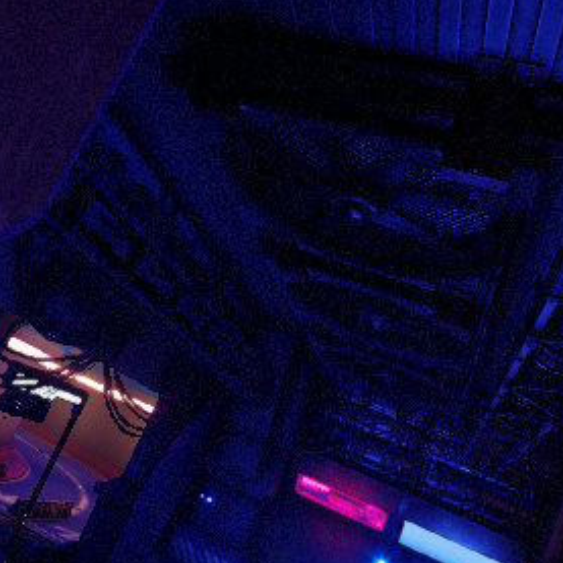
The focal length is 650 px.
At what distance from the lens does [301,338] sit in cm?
2596

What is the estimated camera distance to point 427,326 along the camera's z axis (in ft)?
53.3

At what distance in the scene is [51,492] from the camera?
46200 millimetres

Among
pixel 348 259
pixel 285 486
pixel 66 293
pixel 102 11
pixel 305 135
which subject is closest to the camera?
pixel 102 11

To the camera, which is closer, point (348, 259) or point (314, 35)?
point (314, 35)

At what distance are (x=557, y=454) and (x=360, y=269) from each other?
15386 mm

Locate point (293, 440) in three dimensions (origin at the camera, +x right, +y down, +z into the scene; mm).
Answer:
(412, 6572, 27717)

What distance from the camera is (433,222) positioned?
10823 millimetres

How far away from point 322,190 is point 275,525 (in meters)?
21.8

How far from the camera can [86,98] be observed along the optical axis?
352cm

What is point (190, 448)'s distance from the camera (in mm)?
28039

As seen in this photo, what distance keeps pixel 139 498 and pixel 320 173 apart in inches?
797

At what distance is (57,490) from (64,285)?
3721 centimetres

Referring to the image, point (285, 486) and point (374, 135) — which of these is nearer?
point (374, 135)

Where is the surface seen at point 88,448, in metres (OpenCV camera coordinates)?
(-21.76, 18.43, 72.35)

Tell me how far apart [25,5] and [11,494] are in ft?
138

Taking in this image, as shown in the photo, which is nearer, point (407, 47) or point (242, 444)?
point (407, 47)

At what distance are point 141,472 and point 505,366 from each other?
872 inches

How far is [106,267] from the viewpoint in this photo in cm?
1228

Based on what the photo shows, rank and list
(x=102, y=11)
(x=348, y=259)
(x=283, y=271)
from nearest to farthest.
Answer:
(x=102, y=11)
(x=348, y=259)
(x=283, y=271)

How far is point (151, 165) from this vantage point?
50.4 feet

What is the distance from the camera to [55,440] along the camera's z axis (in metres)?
74.7

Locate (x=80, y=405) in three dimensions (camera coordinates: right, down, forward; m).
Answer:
(-8.05, 4.86, 25.58)
